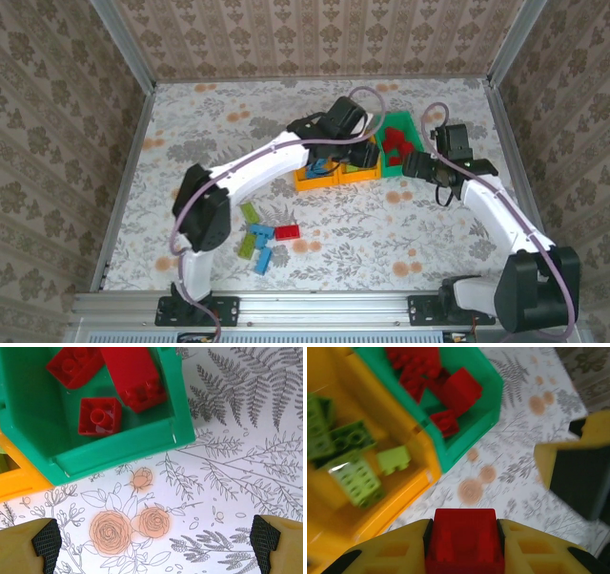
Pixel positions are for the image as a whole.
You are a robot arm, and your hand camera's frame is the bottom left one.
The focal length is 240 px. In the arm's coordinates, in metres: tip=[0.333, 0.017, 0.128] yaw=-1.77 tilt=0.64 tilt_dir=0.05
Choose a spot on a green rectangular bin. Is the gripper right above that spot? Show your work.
Green rectangular bin: at (120, 451)
Spot straight below the gripper: (177, 501)
Gap right in the picture ≈ -0.039 m
Gap up in the picture ≈ 0.041 m
Picture right, in the arm's axes = (cos(yaw), sin(yaw)) = (cos(-1.77), sin(-1.77)) = (-0.198, -0.980)
Picture up, in the arm's axes = (-sin(yaw), cos(yaw)) = (0.980, -0.198)
Move = gap right · picture right + gap up · picture up = -0.039 · (-0.198, -0.980) + 0.041 · (0.980, -0.198) = (0.048, 0.030) m
New position = tip + move = (0.333, 0.017) + (0.048, 0.030) = (0.381, 0.047) m
Length of the move = √(0.048² + 0.030²) = 0.057 m
Lined up (within 0.02 m)? 0.057 ≥ 0.02, so no
